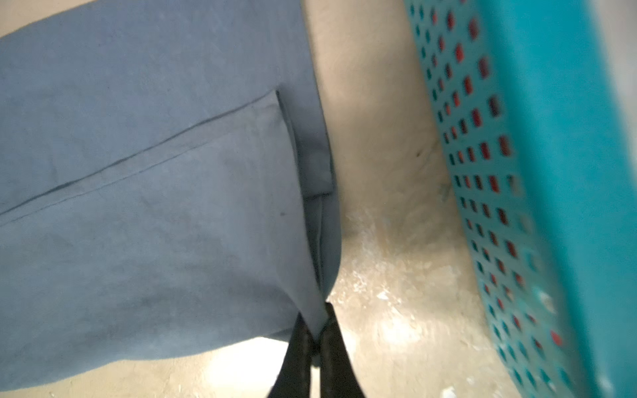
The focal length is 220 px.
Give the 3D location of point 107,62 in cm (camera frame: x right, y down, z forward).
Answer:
(-13.1, -8.0, 14.0)

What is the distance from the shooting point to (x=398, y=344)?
13.7cm

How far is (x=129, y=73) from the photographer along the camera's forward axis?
0.14 metres

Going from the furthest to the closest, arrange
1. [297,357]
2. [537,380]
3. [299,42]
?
[299,42] → [537,380] → [297,357]

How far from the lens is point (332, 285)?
0.14m

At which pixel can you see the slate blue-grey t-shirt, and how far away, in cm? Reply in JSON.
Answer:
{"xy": [155, 206], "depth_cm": 13.4}

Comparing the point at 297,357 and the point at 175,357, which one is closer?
the point at 297,357

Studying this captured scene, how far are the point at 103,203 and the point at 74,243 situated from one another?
0.110 ft

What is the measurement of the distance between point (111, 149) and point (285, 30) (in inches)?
4.99

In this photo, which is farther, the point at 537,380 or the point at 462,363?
the point at 462,363

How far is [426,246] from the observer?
135mm

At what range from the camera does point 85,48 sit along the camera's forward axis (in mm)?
142

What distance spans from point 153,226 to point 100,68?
10.0 cm

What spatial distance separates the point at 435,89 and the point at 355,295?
11.7cm

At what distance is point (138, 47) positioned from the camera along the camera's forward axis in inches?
5.37

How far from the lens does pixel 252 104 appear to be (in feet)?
0.42

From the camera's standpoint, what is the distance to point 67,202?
14.0 cm

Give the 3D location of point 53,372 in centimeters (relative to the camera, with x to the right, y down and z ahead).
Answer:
(-17.9, 11.3, 15.2)

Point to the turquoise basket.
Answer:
[568, 172]
